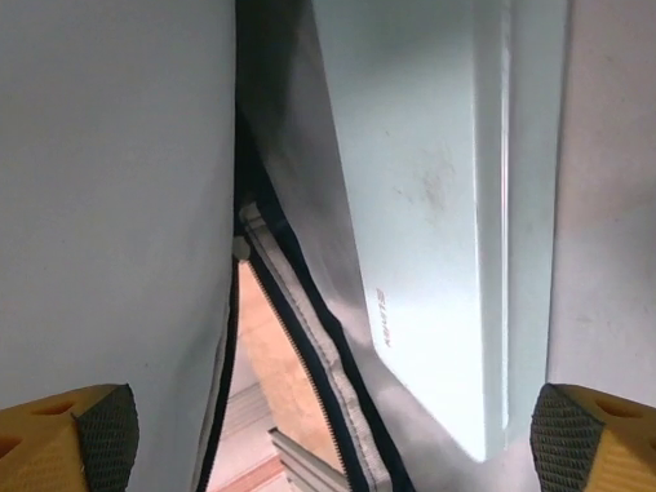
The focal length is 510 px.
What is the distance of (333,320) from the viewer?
0.814 feet

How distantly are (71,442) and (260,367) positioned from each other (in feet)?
1.95

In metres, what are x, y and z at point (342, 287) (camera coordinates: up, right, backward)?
(-0.019, 0.007, -0.230)

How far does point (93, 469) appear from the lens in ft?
0.27

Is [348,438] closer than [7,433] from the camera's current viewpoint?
No

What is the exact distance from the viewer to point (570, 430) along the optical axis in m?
0.08

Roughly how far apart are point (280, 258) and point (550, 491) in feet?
0.59

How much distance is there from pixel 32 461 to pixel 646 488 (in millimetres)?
78

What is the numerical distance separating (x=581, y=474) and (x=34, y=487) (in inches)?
3.09

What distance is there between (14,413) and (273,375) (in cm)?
54.2

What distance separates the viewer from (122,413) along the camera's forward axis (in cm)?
9.1

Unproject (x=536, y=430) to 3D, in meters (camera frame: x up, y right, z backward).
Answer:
(-0.035, 0.039, -0.095)

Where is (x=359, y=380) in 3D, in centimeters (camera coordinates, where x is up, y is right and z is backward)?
(-6.4, 1.5, -24.3)

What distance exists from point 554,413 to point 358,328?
145mm

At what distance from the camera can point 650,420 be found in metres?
0.08

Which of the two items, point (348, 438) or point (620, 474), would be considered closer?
point (620, 474)

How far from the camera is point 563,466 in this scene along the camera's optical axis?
8.4 cm

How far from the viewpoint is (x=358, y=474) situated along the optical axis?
0.23 m

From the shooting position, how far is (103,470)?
8.5 centimetres

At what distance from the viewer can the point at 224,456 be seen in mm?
710
